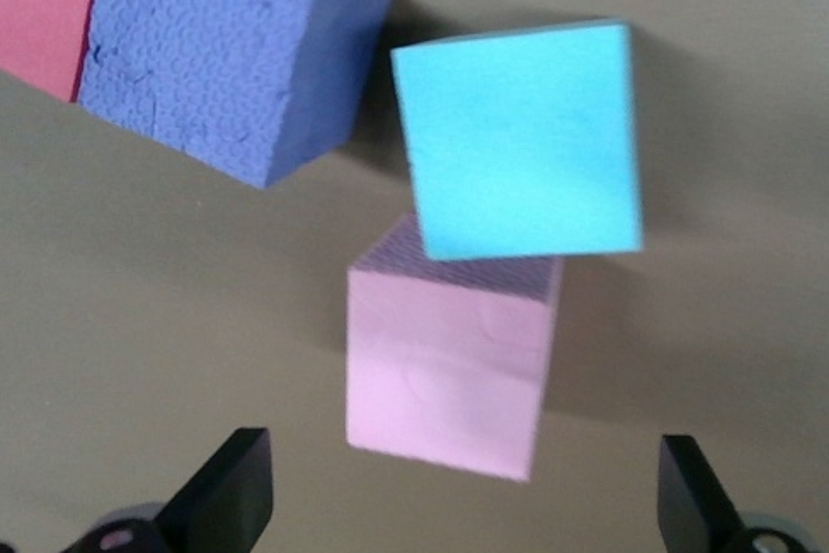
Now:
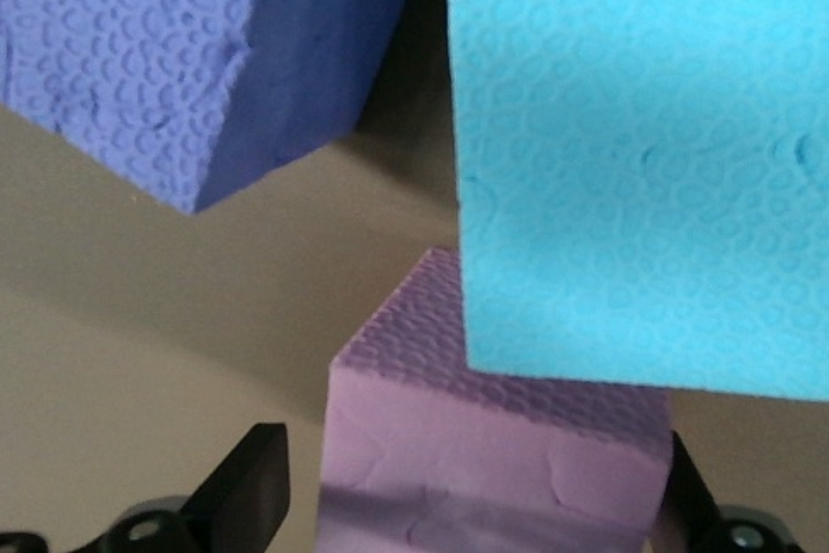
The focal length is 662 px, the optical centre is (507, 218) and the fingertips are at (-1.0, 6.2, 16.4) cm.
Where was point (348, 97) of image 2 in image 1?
[345, 116]
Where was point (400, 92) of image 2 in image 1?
[373, 114]
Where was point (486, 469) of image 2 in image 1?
[445, 322]
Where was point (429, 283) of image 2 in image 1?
[405, 230]
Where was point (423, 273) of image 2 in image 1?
[404, 226]
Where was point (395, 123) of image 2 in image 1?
[371, 133]
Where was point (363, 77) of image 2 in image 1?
[353, 102]
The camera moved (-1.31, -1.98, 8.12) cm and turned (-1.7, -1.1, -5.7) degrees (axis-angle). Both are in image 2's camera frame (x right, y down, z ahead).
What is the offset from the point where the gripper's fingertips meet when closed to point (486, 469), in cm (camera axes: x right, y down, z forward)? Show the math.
In image 1: (445, 322)
Lens distortion: small
Without the rotation = (445, 322) rotated by (1.7, 1.1, 5.7) degrees = (449, 296)
Disparity in y = 296 − 469 = -173 px
Pixels from centre = 296 − 218 = 78 px
Depth = (focal length × move down − pixels from centre × move ahead) / disparity = (662 × (-1.98) − 78 × 8.12) / (-173) = (-1310.76 − 633.36) / (-173) = -1944.12 / (-173) = 11.2 cm
Right of the camera = (x − centre x) × depth / focal length = (486 − 507) × 11.2 / 662 = -0.4 cm
Down from the camera = (y − centre y) × depth / focal length = (469 − 218) × 11.2 / 662 = 4.2 cm
From the fingertips = (right, down, depth) − fingertips = (-0.4, 4.2, 11.2) − (-1.0, 6.2, 16.4) = (0.6, -2.0, -5.2) cm
Between the fingers? no
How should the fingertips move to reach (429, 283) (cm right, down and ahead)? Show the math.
In image 1: (405, 230)
Lens distortion: small
Without the rotation = (405, 230) rotated by (1.7, 1.1, 5.7) degrees = (418, 201)
Disparity in y = 201 − 283 = -82 px
Pixels from centre = 201 − 218 = -17 px
Depth = (focal length × move down − pixels from centre × move ahead) / disparity = (662 × (-1.98) − (-17) × 8.12) / (-82) = (-1310.76 − (-138.04)) / (-82) = -1172.72 / (-82) = 14.3 cm
Right of the camera = (x − centre x) × depth / focal length = (429 − 507) × 14.3 / 662 = -1.7 cm
Down from the camera = (y − centre y) × depth / focal length = (283 − 218) × 14.3 / 662 = 1.4 cm
From the fingertips = (right, down, depth) − fingertips = (-1.7, 1.4, 14.3) − (-1.0, 6.2, 16.4) = (-0.7, -4.8, -2.1) cm
Between the fingers? no
